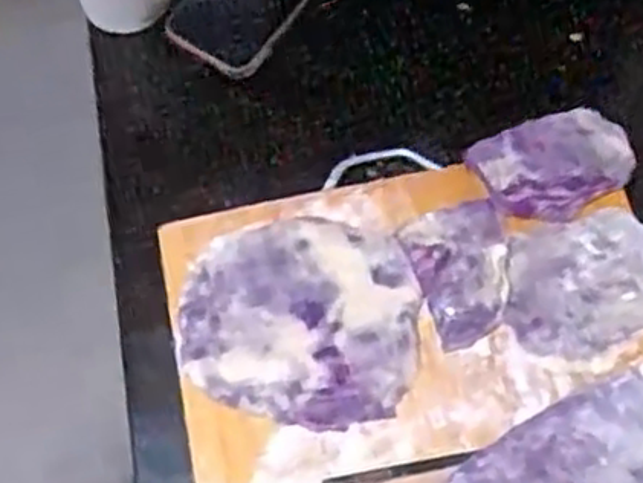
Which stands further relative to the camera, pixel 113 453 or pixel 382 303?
pixel 113 453

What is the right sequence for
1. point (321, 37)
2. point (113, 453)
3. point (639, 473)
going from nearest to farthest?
point (639, 473) < point (321, 37) < point (113, 453)

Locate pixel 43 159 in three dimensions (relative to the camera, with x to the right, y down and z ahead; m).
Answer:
(-0.247, -0.073, 0.855)

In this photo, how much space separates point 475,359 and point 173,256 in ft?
0.640

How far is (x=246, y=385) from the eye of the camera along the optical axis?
55.8cm

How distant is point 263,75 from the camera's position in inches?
27.08

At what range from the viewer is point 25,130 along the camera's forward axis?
83.6 cm

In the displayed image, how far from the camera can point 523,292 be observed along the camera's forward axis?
573 millimetres

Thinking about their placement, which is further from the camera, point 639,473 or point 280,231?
point 280,231

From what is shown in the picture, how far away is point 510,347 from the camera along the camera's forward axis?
1.851 feet

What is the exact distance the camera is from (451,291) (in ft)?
1.858

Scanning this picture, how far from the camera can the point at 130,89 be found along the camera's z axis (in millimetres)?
690

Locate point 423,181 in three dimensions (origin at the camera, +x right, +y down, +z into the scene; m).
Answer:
(0.066, -0.039, 0.610)

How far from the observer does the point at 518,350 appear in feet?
1.847

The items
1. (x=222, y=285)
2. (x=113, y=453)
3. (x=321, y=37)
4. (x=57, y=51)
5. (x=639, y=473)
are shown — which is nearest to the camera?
(x=639, y=473)

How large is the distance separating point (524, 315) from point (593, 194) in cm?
9.7

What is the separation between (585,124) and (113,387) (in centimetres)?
53.6

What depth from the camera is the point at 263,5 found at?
0.679 meters

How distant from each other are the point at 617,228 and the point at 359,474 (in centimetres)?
22.3

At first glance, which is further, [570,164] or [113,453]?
[113,453]

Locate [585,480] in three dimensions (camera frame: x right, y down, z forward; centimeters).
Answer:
(14.7, 13.3, 52.5)

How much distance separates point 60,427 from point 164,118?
0.388 m
